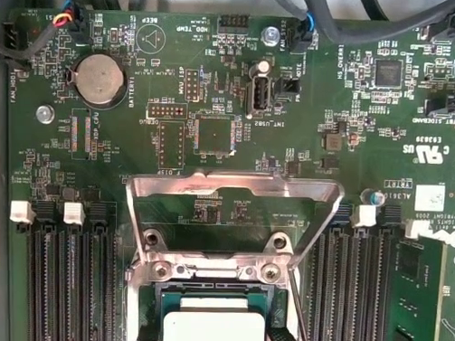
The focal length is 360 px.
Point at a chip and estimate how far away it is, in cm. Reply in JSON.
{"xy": [388, 69], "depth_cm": 15.5}
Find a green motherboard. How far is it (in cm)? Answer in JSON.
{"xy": [213, 96], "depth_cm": 15.5}
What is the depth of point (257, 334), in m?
0.145
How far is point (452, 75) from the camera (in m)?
0.156
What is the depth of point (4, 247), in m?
0.157
